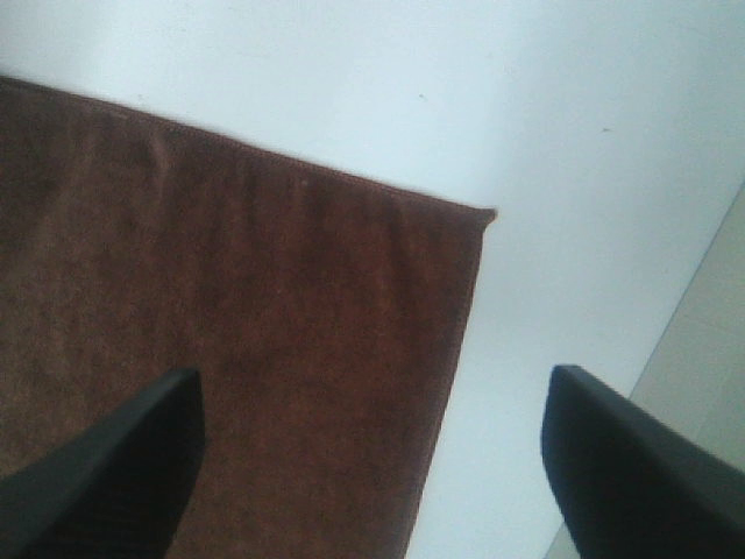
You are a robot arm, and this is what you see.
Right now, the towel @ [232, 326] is 0.189 m from the gripper tips.
